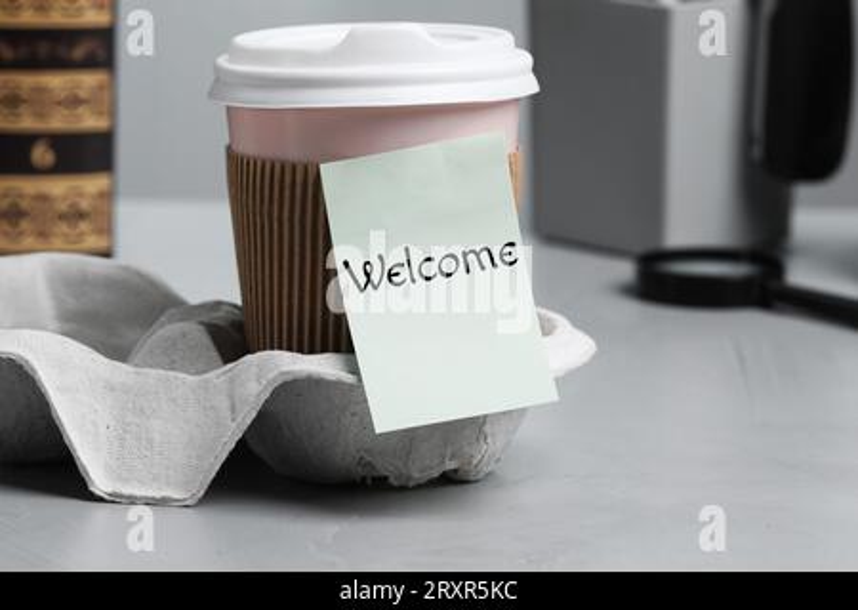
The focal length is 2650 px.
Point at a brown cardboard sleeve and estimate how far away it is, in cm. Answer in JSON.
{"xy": [288, 256], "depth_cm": 75.0}
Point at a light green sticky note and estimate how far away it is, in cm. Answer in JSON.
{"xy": [437, 283], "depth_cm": 74.3}
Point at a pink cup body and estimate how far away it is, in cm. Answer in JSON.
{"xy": [365, 130], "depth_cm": 73.4}
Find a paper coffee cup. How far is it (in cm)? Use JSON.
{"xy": [340, 122], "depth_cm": 73.4}
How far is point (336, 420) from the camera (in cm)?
74.2
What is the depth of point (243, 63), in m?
0.748
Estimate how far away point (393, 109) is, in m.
0.731
